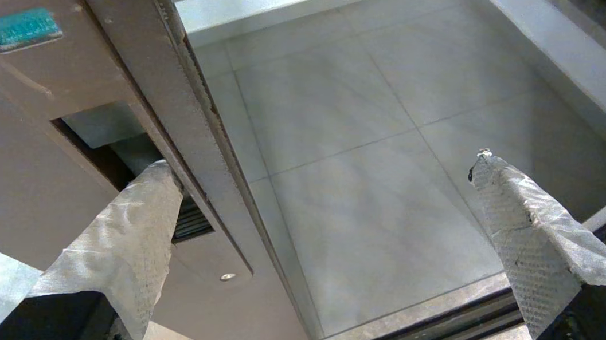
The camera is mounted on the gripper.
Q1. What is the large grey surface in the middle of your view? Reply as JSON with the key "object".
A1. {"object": "tiled floor"}

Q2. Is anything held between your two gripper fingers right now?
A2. No, nothing is held between them.

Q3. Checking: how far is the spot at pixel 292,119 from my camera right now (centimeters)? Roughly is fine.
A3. 157 cm.

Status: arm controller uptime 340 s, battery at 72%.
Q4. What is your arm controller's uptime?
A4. 340 s

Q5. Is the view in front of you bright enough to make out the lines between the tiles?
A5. Yes, the light is good enough to see the lines between the tiles clearly.

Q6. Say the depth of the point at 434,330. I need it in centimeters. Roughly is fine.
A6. 108 cm.

